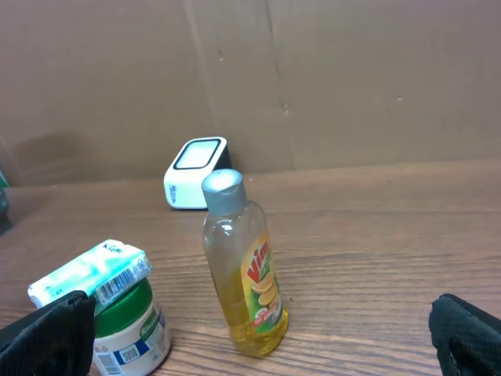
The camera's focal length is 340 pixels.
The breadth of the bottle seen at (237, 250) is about 1.9 inches.
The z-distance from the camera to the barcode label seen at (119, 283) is 10.5 inches.
